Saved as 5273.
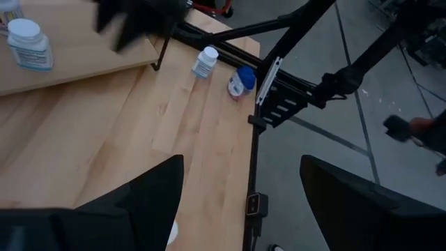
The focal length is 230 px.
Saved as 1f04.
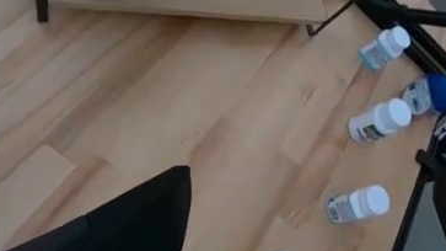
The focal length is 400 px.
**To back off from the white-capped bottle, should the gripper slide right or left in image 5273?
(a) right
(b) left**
a

